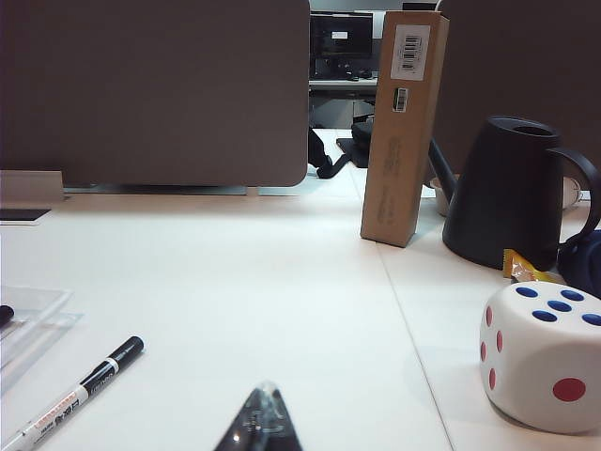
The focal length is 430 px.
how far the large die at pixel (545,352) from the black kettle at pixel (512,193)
271 mm

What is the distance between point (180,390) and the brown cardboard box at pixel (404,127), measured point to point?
395 mm

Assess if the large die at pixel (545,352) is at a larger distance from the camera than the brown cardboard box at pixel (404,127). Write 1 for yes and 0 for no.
0

